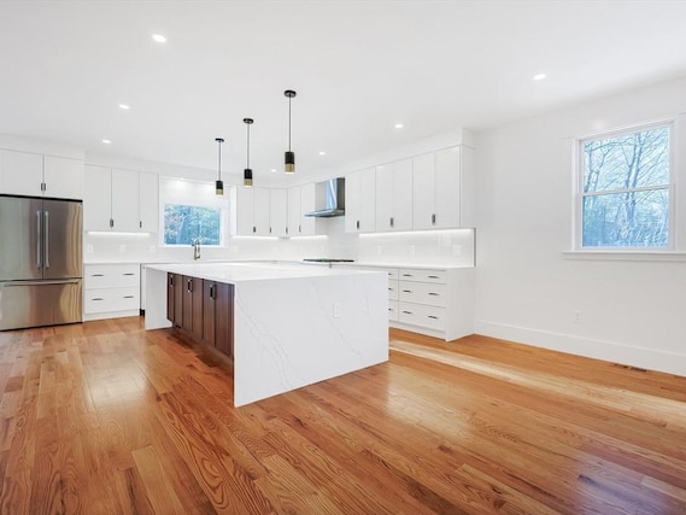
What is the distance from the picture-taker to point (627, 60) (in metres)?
2.89

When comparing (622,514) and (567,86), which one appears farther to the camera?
(567,86)

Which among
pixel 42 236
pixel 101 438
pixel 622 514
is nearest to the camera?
pixel 622 514

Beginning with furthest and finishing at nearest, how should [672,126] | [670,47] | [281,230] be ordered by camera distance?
[281,230] > [672,126] > [670,47]

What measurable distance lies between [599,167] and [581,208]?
1.47 ft

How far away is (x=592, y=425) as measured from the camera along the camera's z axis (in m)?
2.23

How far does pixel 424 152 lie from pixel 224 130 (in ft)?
8.78

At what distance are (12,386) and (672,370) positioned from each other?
219 inches

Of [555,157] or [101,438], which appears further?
[555,157]

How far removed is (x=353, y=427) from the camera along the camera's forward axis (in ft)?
7.14

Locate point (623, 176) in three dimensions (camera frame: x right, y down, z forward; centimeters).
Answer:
(283, -81, 358)

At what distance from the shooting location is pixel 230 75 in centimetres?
306

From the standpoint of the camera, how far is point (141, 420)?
7.31ft

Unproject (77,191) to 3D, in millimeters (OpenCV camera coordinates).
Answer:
(-3963, -990, 5206)

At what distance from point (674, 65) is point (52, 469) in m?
5.13

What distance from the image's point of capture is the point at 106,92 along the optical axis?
3.37m

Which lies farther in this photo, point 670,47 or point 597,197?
point 597,197

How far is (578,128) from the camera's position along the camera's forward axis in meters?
3.78

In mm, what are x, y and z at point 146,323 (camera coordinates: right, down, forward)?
(-2635, 889, 4683)

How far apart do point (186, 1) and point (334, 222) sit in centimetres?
491

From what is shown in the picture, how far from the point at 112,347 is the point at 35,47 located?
2871 millimetres

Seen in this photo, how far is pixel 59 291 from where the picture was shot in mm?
5021

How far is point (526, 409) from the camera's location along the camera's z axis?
95.9 inches
